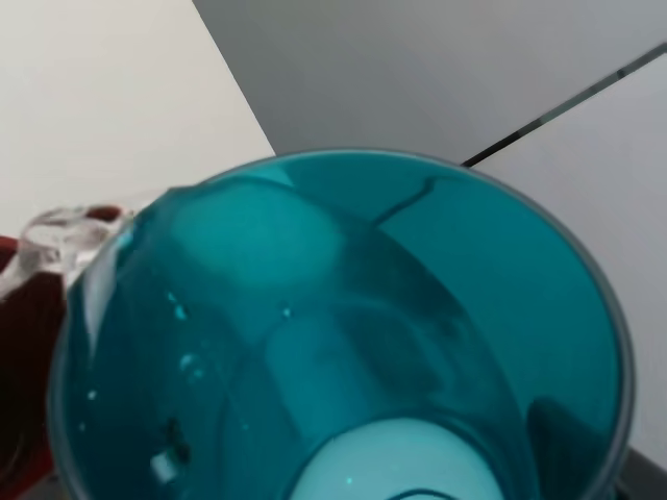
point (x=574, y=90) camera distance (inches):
14.8
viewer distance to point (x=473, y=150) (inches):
16.9
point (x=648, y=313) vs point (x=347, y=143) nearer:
point (x=648, y=313)
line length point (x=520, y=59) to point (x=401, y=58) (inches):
3.4
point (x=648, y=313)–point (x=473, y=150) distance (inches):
5.8
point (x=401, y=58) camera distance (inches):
17.4
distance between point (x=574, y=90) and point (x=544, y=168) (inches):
1.9
